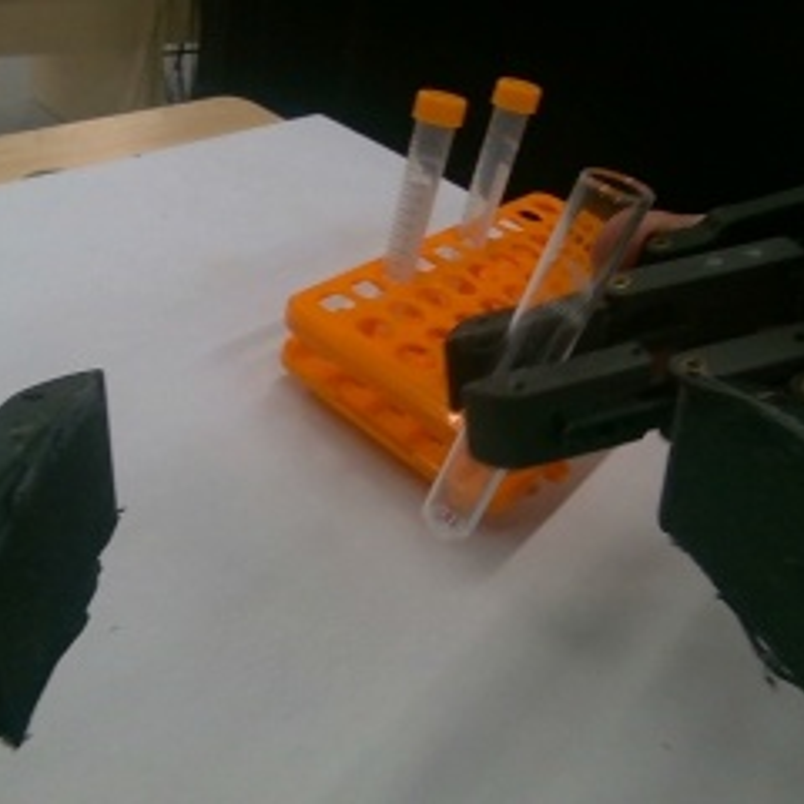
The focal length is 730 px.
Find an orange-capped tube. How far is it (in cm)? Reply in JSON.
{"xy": [440, 108], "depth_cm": 30.7}
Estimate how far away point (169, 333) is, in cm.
36.3
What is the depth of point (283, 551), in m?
0.28
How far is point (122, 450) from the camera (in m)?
0.30
